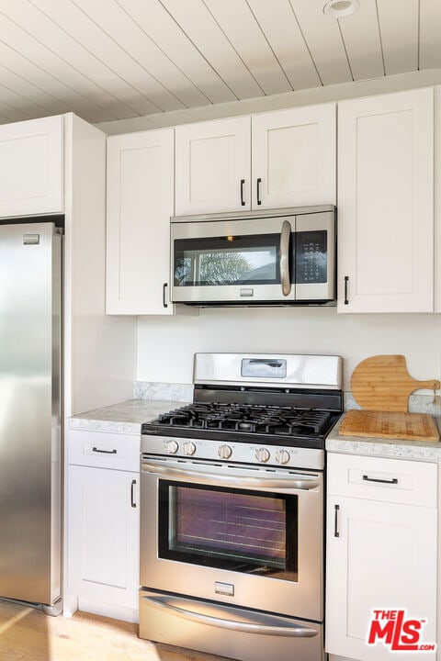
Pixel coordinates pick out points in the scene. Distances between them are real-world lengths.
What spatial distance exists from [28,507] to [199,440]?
0.91 metres

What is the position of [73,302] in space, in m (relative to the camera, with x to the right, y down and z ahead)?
(-0.68, -0.13, 2.41)

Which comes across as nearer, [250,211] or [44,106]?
[250,211]

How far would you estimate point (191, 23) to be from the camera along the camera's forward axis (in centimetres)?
203

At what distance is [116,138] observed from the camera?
8.65 ft

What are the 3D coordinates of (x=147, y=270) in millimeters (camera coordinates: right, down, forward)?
(-363, -299, 2588)

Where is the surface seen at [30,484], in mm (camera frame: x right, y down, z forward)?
(-869, 705, 2383)

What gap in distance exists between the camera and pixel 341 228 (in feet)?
7.40

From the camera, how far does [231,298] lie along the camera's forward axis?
2.36 metres

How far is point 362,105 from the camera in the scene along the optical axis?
2.21m

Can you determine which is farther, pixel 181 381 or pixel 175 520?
pixel 181 381

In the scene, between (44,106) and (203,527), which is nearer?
(203,527)

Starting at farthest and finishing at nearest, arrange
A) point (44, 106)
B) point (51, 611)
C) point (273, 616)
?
point (44, 106) > point (51, 611) > point (273, 616)

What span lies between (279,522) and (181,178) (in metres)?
1.61

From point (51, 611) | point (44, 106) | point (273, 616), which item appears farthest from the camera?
point (44, 106)

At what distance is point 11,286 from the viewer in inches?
94.0

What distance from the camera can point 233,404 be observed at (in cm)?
267

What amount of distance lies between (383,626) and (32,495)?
157cm

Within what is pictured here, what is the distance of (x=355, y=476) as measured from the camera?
1.95 meters

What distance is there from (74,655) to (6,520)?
2.21 ft

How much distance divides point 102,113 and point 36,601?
99.9 inches

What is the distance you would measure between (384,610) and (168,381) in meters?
1.54

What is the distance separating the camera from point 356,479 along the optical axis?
1946mm
